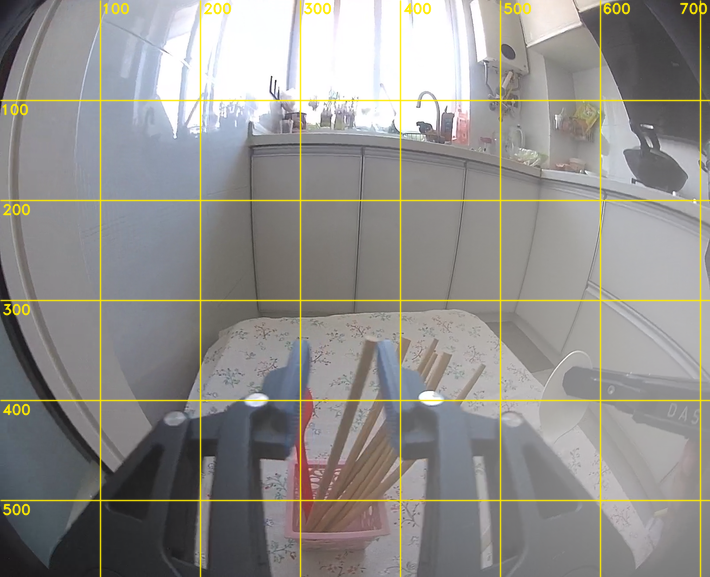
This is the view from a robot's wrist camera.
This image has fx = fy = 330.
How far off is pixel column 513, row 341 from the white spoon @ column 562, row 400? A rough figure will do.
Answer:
~1.12 m
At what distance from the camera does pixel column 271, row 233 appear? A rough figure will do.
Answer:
~0.95 m
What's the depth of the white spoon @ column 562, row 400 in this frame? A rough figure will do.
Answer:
~0.12 m
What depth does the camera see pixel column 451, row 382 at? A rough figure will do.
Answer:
~0.42 m
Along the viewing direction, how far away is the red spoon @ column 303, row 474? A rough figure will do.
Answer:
~0.18 m
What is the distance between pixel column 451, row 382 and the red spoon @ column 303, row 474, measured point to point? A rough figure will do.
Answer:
~0.33 m
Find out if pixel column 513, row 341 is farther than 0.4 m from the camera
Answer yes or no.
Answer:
yes
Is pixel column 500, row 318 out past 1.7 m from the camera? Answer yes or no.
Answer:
no
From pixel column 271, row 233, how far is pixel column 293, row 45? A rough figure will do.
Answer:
~1.22 m
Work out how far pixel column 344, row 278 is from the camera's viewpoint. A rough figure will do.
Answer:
~1.02 m
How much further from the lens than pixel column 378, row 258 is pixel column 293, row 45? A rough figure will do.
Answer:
~0.15 m
